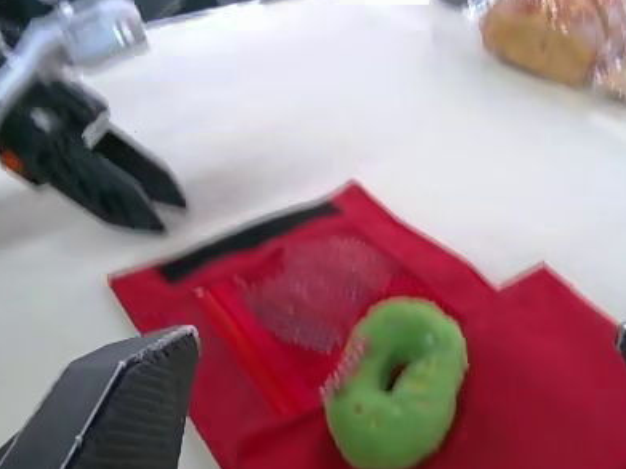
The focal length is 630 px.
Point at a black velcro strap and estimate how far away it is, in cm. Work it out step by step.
Location: (260, 232)
Opposite edges: (163, 275), (331, 203)
Span in the image = √((331 - 163)² + (275 - 203)²) = 183 px
Actual span ≈ 12.1 cm
Distance from the camera = focal length · actual span / span in the image = 630 · 12.1 / 183 = 41.7 cm
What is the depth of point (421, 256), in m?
0.37
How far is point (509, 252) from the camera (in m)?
0.38
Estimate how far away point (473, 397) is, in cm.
29.3
